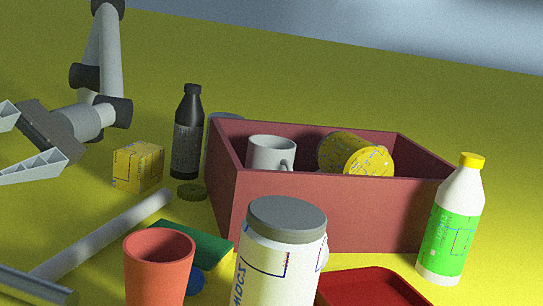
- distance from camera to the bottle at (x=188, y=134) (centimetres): 82.5
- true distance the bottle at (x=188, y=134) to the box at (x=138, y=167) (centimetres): 11.4
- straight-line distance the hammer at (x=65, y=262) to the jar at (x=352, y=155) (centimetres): 40.6
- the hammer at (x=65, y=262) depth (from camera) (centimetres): 52.4
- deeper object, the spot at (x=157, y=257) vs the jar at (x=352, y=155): jar at (x=352, y=155)
